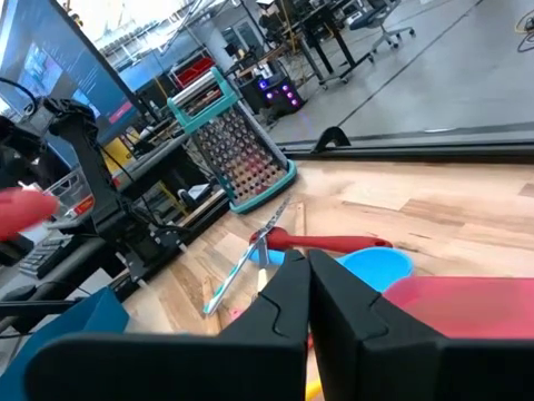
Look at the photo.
Q: Relative to the gripper, how far over to the left or right is the red handle near 338,244 (inches)? Reply in plain English.
A: Roughly 2.6 in to the right.
Q: What is the depth gap between the gripper fingertips and the thin metal utensil near 215,301, along the approach direction only (inches)? Reply in plain English.
A: 12.4 in from the fingertips.
Q: What is the fingertip distance to the blue spoon (inches)? Reply in plain English.
A: roughly 10.7 in
